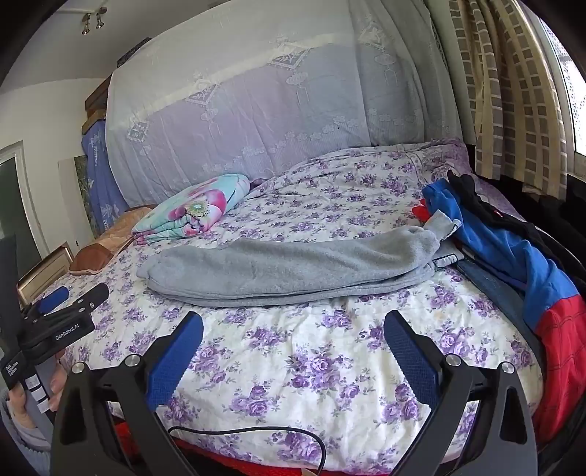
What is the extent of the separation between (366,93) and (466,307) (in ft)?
2.812

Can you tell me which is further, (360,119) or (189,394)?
(360,119)

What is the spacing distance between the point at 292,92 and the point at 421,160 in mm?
600

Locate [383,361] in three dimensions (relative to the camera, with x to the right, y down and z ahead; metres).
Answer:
(0.103, 0.130, 0.227)

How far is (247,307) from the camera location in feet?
1.199

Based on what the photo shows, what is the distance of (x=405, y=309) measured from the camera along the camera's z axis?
28.3 cm

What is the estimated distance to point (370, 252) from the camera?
1.278ft

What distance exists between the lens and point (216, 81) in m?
0.811

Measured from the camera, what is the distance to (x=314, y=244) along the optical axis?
1.520 feet

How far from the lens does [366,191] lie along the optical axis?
0.731 metres

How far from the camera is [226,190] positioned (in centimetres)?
87.3

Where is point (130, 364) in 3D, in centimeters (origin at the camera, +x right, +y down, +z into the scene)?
(-6.3, 4.4, 6.1)

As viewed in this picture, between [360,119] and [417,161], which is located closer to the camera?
[417,161]

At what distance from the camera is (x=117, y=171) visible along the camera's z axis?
40.56 inches

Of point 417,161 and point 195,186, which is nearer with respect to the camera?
point 417,161

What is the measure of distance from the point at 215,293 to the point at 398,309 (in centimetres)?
30.2

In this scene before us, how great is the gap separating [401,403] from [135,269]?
2.435 ft
